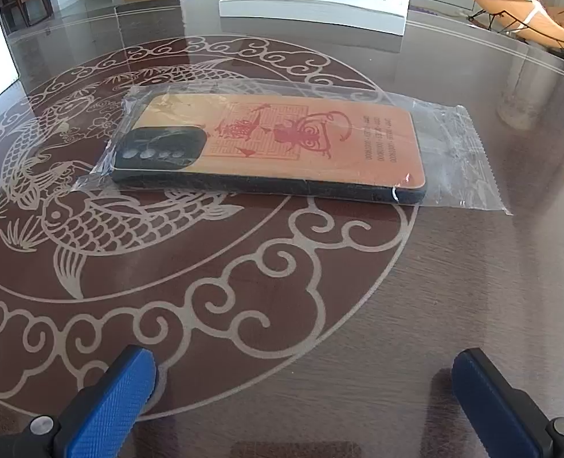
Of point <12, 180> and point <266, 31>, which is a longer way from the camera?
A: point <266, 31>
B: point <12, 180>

A

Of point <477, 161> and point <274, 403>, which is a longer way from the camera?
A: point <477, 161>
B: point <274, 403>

A

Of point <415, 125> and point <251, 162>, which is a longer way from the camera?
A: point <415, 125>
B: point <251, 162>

A

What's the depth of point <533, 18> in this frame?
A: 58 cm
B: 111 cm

B

